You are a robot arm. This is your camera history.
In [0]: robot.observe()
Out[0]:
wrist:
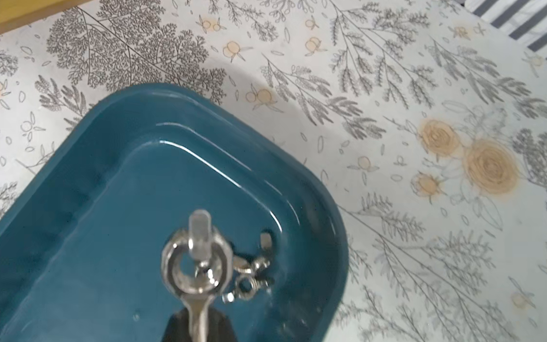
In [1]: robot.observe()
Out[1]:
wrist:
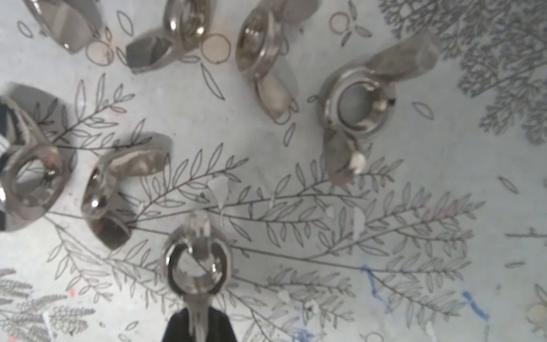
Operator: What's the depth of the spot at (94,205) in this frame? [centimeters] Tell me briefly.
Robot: Somewhere near 8 cm.
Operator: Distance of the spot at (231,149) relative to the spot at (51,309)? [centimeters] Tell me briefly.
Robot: Close to 8 cm.
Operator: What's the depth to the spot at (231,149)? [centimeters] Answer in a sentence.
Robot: The spot at (231,149) sits about 10 cm away.
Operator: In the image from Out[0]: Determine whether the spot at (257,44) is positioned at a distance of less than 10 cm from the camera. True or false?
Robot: False
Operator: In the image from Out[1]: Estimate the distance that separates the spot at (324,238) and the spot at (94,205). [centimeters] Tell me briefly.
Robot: Close to 7 cm.
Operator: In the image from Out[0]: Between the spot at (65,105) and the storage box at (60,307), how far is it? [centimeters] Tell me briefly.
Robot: Somewhere around 14 cm.
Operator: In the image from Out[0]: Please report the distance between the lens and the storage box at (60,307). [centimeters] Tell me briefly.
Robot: Estimated at 20 cm.
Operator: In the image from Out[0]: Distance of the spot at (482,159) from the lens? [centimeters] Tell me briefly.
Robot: About 29 cm.
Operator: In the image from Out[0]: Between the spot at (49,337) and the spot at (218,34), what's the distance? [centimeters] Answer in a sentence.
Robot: It comes to 24 cm.
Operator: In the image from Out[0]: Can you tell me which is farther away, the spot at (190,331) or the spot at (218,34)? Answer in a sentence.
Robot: That's the spot at (218,34).
